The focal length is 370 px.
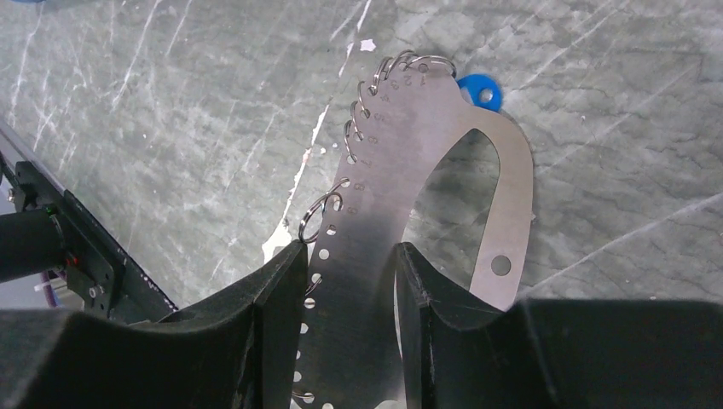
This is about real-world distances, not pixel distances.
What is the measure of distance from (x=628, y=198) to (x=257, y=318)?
142 millimetres

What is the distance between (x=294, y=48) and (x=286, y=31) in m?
0.011

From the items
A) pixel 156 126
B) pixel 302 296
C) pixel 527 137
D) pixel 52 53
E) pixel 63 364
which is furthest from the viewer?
pixel 52 53

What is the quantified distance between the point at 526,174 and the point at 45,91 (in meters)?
0.448

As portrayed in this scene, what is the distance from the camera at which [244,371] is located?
67 mm

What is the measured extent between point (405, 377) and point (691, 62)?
0.465ft

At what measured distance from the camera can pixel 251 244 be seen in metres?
0.251

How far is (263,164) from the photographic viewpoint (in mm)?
233

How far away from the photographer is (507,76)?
0.155 meters

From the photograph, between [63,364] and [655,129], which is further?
[655,129]

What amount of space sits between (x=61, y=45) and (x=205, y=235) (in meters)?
0.236

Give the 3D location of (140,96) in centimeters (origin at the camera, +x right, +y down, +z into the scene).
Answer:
(-17.7, -8.3, 28.5)

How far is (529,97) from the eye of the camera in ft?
0.500

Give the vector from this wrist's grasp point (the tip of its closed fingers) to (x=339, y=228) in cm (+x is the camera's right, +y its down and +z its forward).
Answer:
(-0.6, -0.8, -0.1)

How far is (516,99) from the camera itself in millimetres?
155

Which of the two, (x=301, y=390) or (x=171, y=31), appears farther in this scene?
(x=171, y=31)

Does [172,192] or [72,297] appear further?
[72,297]

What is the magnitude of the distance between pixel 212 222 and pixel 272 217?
6.0 cm

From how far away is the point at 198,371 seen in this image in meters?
0.052

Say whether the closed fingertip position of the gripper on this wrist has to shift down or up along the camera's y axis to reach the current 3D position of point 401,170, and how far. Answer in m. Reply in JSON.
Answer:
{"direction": "up", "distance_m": 0.032}

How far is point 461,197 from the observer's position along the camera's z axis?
0.174 meters

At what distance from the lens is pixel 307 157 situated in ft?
0.703

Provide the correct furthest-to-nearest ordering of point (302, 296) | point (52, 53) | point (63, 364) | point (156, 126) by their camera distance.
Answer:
1. point (52, 53)
2. point (156, 126)
3. point (302, 296)
4. point (63, 364)

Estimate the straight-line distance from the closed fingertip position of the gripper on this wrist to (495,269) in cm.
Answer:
5.9

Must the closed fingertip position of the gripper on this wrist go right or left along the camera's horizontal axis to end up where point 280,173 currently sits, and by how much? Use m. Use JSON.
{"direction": "left", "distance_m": 0.048}

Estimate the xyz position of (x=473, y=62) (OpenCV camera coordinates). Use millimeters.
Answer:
(46, -61, 161)

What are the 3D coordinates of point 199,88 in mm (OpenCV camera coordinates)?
(-114, -78, 250)
